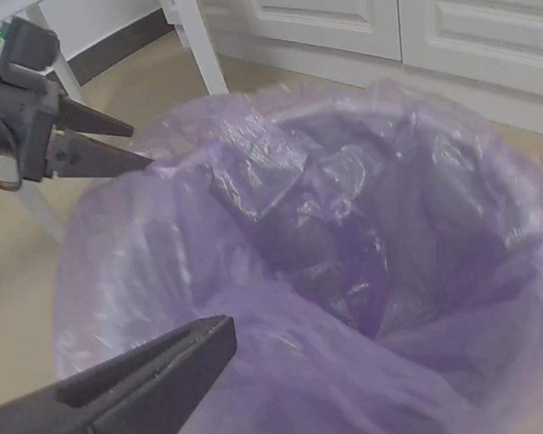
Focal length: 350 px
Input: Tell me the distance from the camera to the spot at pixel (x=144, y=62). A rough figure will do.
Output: 1080 millimetres
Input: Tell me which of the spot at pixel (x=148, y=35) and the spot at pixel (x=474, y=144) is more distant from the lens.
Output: The spot at pixel (x=148, y=35)
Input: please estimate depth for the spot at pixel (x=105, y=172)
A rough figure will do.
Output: 242 millimetres
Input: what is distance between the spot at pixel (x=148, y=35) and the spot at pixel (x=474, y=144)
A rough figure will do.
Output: 1303 millimetres
